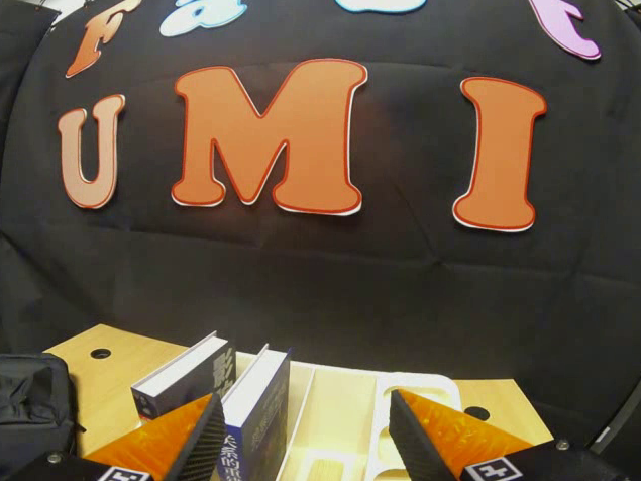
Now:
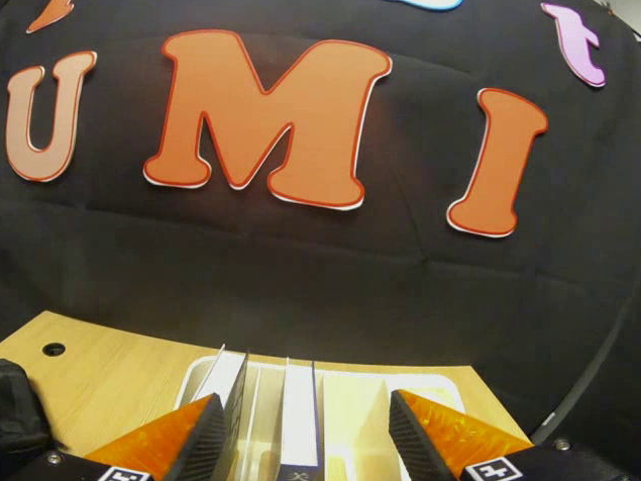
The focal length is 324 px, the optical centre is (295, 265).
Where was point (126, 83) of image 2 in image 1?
[151, 120]
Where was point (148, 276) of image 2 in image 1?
[185, 288]
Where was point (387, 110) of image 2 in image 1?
[372, 115]
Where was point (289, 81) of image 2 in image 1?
[279, 102]
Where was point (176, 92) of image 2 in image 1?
[189, 125]
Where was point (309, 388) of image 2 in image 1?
[272, 369]
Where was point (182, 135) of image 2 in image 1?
[198, 161]
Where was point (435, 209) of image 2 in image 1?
[439, 207]
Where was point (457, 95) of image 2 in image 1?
[441, 90]
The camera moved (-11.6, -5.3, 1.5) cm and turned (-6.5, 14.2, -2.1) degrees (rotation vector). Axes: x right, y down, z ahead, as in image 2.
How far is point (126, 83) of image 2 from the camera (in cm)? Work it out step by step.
Same point in image 1: (151, 120)
Lens distortion: too large to triangulate
Estimated depth ≈ 41.0 cm
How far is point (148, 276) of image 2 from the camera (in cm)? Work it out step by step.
Same point in image 1: (185, 288)
Lens distortion: too large to triangulate
Estimated depth ≈ 59.4 cm
